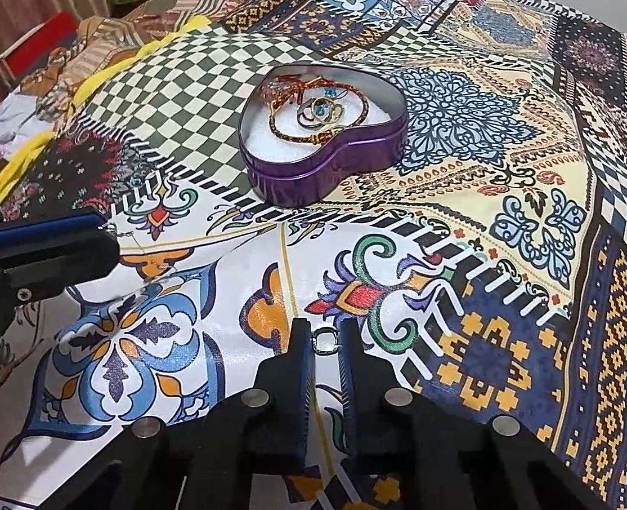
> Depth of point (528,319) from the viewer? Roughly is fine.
approx. 5 inches
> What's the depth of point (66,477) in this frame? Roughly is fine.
approx. 3 inches
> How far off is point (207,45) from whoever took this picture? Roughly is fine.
approx. 11 inches
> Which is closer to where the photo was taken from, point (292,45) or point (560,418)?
point (560,418)
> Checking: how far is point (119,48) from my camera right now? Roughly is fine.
approx. 24 inches
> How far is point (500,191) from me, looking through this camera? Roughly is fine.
approx. 6 inches
